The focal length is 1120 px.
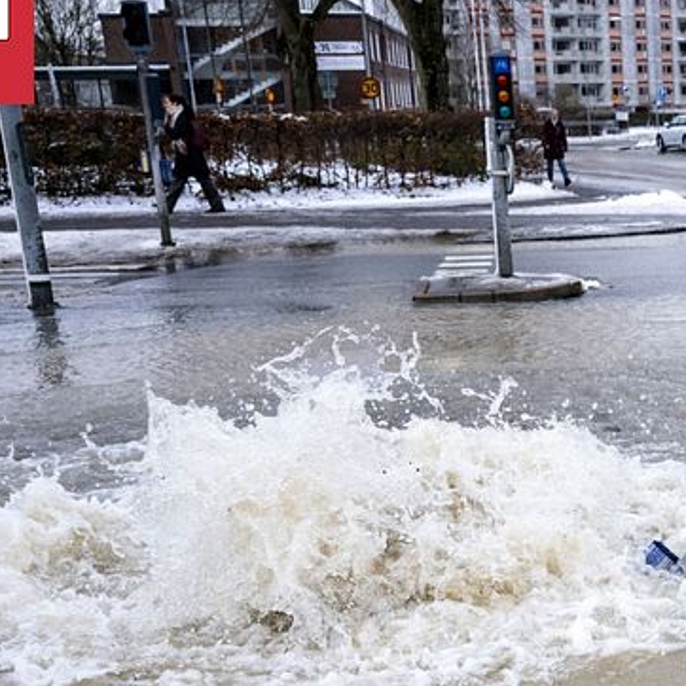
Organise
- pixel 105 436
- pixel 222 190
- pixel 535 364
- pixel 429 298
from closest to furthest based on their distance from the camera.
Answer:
pixel 105 436, pixel 535 364, pixel 429 298, pixel 222 190

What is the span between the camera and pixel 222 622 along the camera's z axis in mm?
4031

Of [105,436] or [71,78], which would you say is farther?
[71,78]

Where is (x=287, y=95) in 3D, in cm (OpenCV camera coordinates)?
(-339, -1500, 6966)

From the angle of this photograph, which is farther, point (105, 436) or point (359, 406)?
point (105, 436)

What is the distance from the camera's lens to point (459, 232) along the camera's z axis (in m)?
19.2

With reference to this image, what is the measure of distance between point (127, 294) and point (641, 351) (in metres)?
6.75

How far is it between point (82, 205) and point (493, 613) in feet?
74.2

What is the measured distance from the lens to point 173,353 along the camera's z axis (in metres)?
9.29

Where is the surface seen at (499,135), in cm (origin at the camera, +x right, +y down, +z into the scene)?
(161, -213, 1169)

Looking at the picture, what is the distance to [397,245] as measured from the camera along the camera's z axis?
17.7 m

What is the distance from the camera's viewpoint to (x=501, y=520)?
442cm

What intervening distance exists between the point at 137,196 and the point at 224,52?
4172 centimetres

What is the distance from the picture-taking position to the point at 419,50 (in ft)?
102

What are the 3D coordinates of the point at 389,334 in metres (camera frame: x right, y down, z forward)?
(0.40, -0.07, 9.71)

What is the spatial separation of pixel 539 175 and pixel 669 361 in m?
23.5

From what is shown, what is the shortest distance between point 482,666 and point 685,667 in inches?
24.8

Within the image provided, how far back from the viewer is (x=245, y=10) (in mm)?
61999

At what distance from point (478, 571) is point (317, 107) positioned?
28.6m

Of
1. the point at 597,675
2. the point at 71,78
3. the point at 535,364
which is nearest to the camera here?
the point at 597,675

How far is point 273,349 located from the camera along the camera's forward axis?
9.22 m

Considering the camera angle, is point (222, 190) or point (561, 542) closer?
point (561, 542)

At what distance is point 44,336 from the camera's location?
34.4 ft
